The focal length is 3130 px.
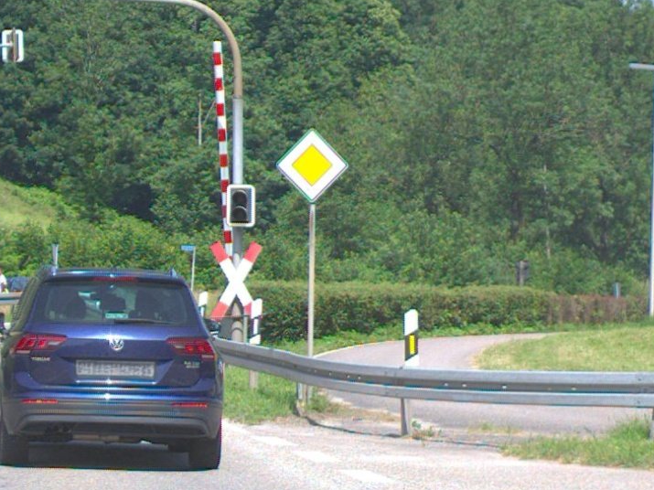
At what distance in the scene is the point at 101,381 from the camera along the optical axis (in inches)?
952

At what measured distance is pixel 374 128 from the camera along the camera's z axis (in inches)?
1372

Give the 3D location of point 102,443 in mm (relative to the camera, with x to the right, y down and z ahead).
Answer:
(-1743, 1541, 24316)

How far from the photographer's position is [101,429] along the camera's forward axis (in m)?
24.4

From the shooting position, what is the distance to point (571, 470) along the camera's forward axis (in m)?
26.5

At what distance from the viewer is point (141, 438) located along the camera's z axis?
24.2 m

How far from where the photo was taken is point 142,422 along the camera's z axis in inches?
949

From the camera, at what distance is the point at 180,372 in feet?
78.9

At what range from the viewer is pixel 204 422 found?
952 inches

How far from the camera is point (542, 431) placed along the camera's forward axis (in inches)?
1246
